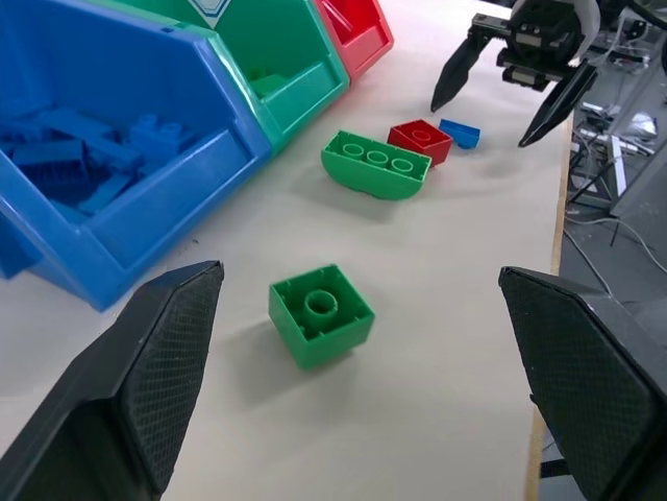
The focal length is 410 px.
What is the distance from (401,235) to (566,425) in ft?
0.552

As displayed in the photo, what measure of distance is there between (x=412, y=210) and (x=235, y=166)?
0.115 metres

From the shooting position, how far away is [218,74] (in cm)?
19.1

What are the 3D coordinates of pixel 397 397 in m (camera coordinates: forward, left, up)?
(0.165, -0.027, -0.059)

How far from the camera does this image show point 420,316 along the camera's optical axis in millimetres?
194

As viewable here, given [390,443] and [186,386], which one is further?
[390,443]

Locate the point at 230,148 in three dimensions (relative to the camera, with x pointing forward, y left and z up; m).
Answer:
(0.193, 0.047, 0.048)

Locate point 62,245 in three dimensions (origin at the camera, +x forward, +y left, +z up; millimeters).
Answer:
(127, 84, 2)

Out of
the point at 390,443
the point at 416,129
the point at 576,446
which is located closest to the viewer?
the point at 576,446

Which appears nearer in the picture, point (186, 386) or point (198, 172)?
point (186, 386)

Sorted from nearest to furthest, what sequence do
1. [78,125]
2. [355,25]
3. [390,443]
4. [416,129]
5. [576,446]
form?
[576,446], [390,443], [78,125], [416,129], [355,25]

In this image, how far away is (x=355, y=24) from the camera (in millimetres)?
369

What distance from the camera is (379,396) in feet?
0.539

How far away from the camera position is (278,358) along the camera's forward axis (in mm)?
171

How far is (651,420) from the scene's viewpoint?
58 mm

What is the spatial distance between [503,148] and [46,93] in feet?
1.040

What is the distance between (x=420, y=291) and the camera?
0.678 ft

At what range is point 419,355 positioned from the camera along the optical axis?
0.589 feet

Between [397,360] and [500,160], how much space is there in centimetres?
20.2

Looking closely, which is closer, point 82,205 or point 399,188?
point 82,205

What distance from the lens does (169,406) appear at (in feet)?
0.228

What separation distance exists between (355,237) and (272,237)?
0.046 m

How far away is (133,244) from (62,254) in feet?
0.081
